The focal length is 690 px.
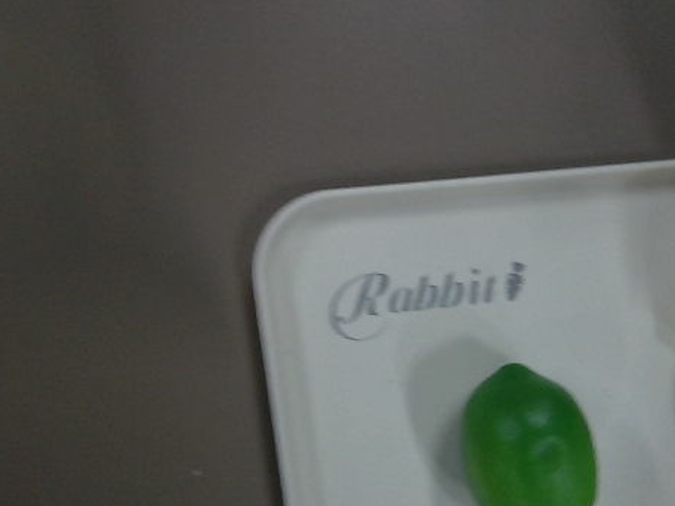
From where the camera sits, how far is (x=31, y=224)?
304 millimetres

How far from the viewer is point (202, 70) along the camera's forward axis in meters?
0.31

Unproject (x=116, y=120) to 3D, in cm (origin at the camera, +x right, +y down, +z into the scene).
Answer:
(-9.8, -5.9, 30.9)

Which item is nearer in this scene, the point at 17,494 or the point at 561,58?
the point at 17,494

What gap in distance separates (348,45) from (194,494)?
0.21 m

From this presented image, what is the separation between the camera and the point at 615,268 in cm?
32.3

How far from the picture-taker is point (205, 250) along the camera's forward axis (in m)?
0.31

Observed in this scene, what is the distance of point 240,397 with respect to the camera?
309 millimetres

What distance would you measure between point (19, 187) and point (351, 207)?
0.473ft

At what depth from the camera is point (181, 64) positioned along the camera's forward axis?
0.31 m

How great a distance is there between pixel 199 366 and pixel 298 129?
116mm

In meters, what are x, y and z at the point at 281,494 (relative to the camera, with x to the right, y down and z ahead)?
(-0.025, 0.108, 0.310)

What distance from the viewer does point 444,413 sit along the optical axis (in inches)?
12.37

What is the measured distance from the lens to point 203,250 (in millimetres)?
310

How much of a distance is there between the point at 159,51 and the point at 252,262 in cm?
10.3

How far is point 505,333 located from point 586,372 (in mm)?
43

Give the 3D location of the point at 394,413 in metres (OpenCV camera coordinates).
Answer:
(0.026, 0.073, 0.313)

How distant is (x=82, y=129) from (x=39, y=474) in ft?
0.50

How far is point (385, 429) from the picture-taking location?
0.31 meters
